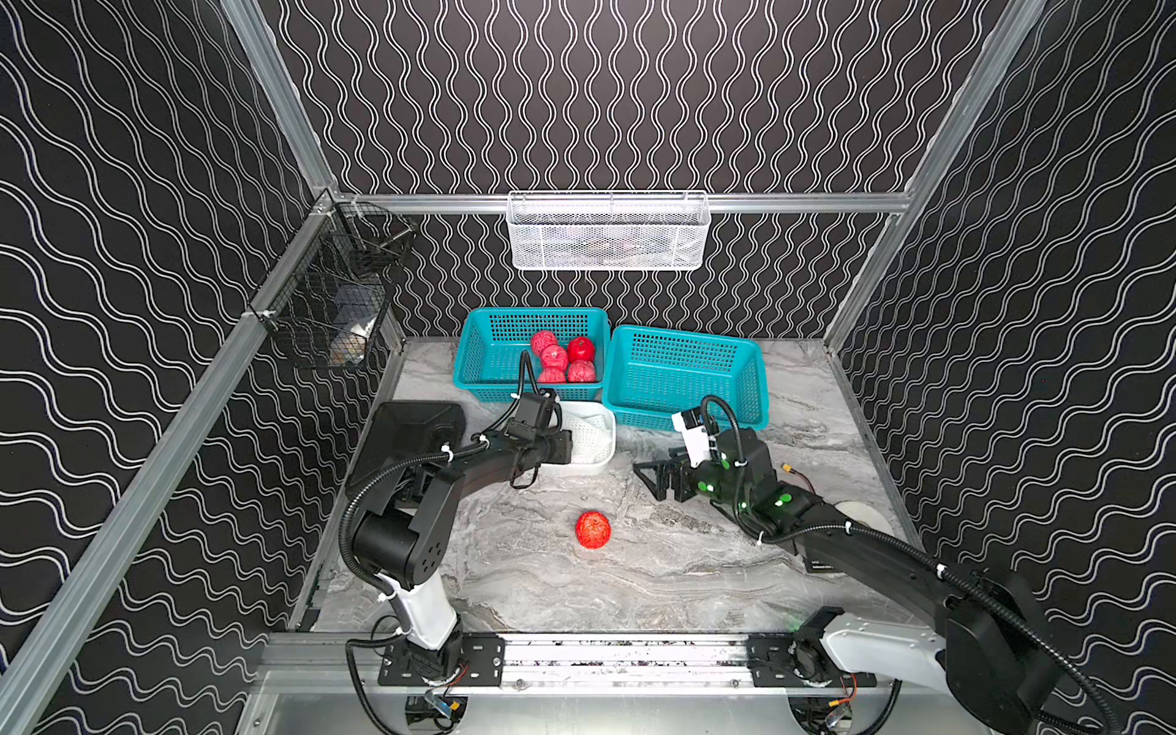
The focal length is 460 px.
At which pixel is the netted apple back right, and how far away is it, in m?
(541, 340), 1.137 m
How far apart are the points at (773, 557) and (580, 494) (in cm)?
39.1
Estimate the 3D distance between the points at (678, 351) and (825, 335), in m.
0.452
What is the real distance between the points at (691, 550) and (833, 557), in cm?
36.5
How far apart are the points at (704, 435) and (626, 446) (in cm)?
32.9
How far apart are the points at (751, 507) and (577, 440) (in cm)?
42.2
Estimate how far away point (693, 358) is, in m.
1.136
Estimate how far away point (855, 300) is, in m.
1.126
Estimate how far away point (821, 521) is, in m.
0.583
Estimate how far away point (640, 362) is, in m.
1.154
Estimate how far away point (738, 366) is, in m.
1.118
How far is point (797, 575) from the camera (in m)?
0.857
